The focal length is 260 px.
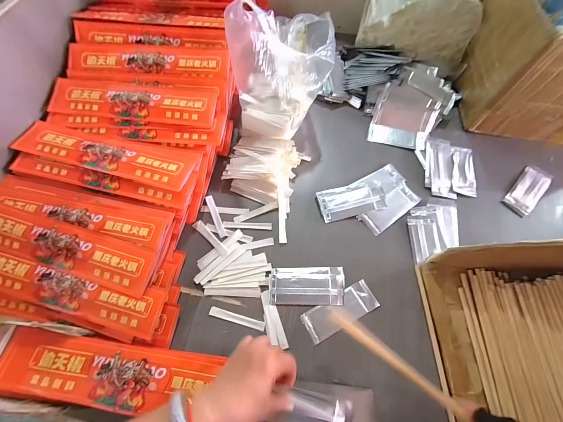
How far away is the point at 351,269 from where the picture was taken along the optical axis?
1.488 feet

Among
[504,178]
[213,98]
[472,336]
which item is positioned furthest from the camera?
[504,178]

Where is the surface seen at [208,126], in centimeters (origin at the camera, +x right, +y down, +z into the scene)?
(-13.3, -15.4, 47.8)

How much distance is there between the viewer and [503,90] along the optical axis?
0.50 meters

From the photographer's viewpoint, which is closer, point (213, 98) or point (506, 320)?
point (506, 320)

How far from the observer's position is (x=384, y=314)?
42.7cm

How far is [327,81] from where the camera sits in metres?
0.61

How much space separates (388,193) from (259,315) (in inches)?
12.90

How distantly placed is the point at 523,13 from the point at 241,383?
734mm

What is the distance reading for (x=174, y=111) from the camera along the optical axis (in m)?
0.49

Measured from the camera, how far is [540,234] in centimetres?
49.7

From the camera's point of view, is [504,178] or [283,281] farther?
[504,178]

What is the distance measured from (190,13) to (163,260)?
0.49 m

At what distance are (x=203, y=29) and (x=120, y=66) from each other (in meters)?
0.18

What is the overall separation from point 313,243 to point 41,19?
2.109 feet

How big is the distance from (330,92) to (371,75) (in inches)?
3.77

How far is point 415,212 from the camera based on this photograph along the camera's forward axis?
1.632ft

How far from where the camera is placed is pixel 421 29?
604 millimetres

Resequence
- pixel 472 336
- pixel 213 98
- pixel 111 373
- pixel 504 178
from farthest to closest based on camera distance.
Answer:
pixel 504 178 > pixel 213 98 > pixel 472 336 > pixel 111 373

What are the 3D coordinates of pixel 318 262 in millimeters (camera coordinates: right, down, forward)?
(65, 92, 464)

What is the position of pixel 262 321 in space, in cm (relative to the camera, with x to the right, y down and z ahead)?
(-3.0, 17.8, 41.8)

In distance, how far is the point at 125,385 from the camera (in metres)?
0.35

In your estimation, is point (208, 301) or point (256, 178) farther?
point (256, 178)
